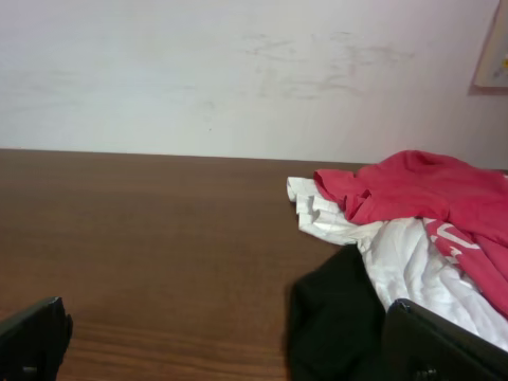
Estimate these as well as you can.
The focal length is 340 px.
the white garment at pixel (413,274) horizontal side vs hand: right
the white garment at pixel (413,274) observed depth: 32 centimeters
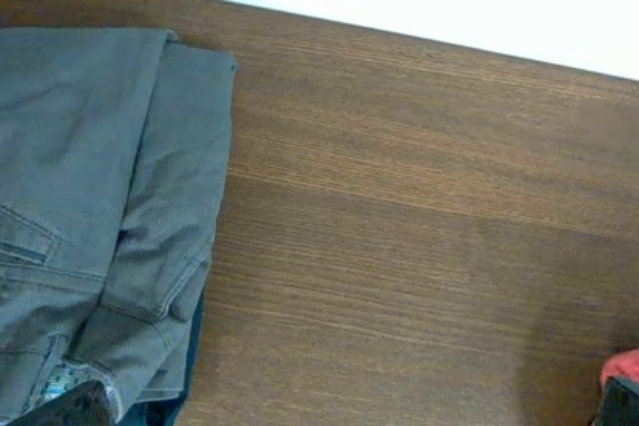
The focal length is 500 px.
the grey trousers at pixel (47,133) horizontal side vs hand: left
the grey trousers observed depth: 30 centimeters
